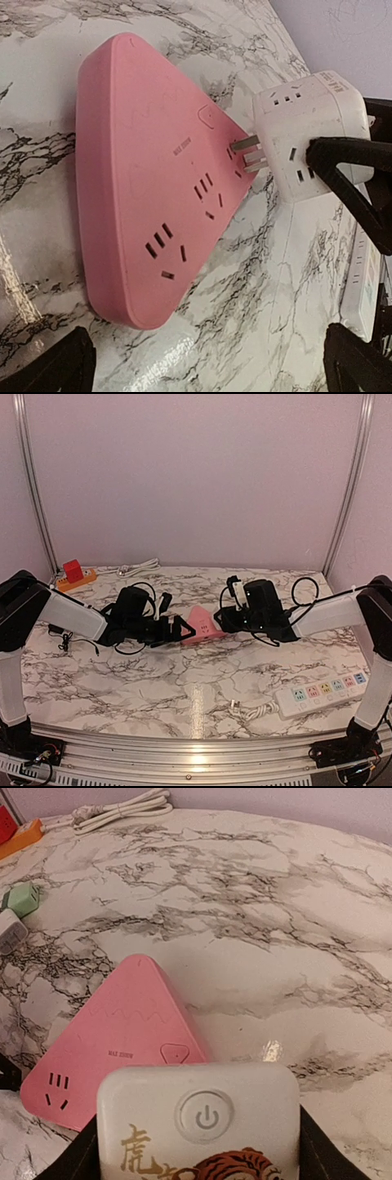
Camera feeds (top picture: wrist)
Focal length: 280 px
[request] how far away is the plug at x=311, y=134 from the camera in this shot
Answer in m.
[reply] It's roughly 0.125 m from the lens.
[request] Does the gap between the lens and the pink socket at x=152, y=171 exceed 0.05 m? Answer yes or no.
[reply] yes
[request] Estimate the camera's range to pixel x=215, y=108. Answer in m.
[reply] Around 0.160 m.
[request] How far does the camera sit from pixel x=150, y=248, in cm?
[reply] 10.9 cm from the camera.
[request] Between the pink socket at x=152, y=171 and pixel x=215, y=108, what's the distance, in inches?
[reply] About 2.7 in.
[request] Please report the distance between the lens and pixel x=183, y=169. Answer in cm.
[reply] 13.2 cm or so.
